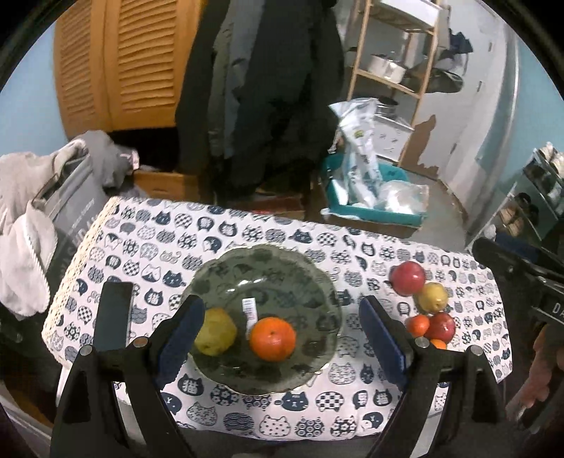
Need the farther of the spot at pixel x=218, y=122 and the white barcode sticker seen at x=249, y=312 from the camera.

the spot at pixel x=218, y=122

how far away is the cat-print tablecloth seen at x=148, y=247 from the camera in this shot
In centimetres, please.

38.9 cm

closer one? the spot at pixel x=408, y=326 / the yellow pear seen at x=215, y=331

the yellow pear seen at x=215, y=331

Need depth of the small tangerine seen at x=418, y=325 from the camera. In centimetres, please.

32.3 cm

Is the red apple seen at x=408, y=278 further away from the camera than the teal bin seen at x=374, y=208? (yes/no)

no

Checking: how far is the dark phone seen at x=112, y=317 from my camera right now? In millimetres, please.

276 mm

